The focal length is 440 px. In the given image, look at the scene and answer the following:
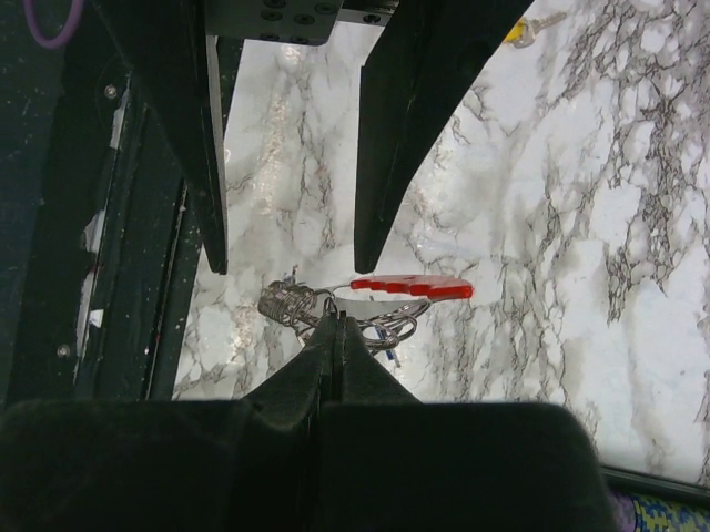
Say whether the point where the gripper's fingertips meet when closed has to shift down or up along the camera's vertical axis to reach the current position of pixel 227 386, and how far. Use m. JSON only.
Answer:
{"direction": "down", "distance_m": 0.088}

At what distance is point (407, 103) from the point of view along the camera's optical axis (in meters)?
0.11

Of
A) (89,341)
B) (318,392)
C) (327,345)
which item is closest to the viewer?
(318,392)

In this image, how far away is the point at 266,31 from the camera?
140mm

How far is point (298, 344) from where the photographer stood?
1.297 ft

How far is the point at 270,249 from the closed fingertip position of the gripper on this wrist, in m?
0.26

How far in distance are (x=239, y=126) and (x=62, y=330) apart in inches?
9.70

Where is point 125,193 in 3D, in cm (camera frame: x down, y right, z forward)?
(-6.8, -21.1, 39.3)

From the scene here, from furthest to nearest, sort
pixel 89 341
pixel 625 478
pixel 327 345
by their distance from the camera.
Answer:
pixel 89 341
pixel 625 478
pixel 327 345

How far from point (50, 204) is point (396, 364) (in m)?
0.35

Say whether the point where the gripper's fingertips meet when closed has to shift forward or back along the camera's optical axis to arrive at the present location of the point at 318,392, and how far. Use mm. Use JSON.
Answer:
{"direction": "back", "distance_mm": 64}

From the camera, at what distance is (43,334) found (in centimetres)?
39.4

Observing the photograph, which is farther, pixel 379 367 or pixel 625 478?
pixel 625 478

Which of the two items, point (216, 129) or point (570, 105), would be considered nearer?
point (216, 129)

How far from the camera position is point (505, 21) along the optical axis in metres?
0.09

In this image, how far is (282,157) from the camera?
15.40 inches

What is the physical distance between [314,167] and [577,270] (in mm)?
254

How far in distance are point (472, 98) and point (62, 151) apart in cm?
37.3

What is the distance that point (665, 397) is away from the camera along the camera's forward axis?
15.45 inches

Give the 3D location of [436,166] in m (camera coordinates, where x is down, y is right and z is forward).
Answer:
(-0.091, 0.070, 0.390)

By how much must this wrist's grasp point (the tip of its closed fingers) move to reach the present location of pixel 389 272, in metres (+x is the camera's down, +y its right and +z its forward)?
(-0.016, 0.035, 0.243)

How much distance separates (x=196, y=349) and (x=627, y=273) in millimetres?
397

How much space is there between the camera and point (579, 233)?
1.279 feet

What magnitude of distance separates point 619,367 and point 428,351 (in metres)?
0.17

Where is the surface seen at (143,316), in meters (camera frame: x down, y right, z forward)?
(0.044, -0.197, 0.398)

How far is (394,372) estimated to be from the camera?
395 mm

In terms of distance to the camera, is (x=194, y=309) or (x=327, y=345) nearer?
(x=327, y=345)
